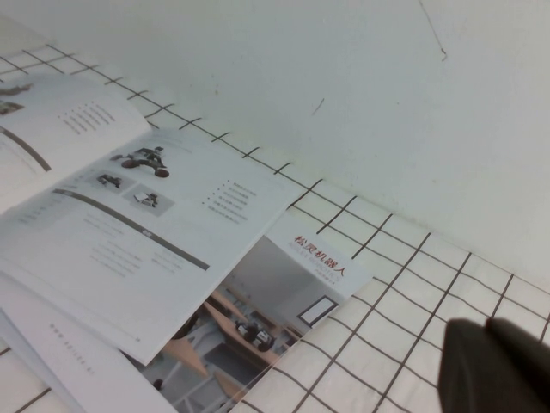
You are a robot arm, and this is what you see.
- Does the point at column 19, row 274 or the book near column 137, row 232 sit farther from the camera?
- The book near column 137, row 232
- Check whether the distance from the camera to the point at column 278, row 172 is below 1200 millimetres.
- Yes
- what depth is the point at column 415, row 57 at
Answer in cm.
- 52.1 centimetres
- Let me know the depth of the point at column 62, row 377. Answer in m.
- 0.369 metres
